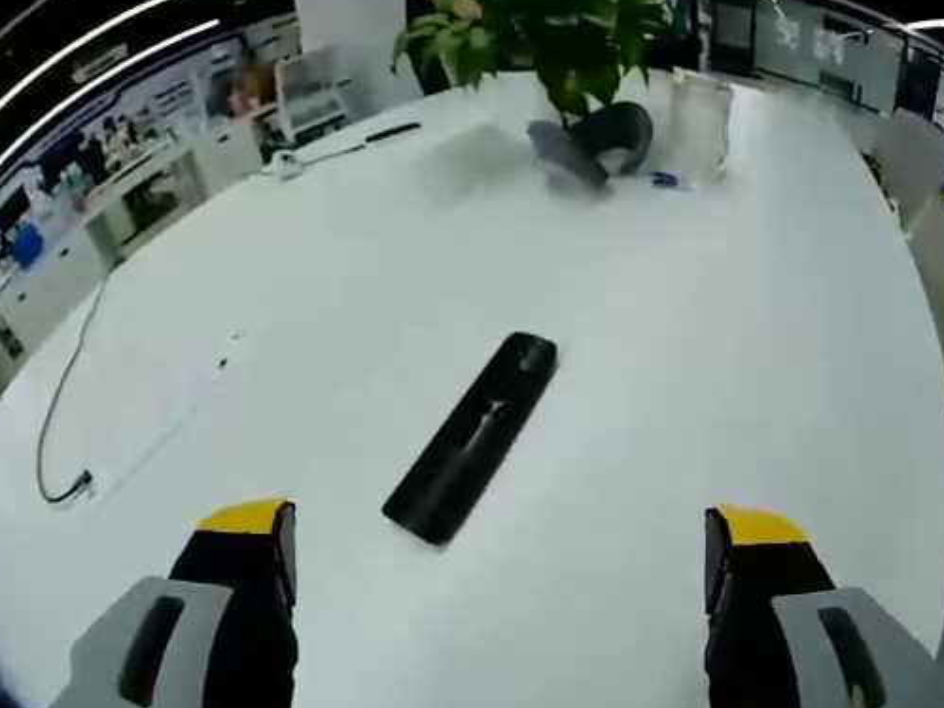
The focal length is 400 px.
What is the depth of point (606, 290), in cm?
32.6
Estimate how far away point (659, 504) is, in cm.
19.1
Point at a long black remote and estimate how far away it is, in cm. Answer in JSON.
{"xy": [432, 502], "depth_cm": 19.6}
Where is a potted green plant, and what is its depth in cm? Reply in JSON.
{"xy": [574, 25], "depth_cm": 39.1}
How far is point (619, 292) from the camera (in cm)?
32.3
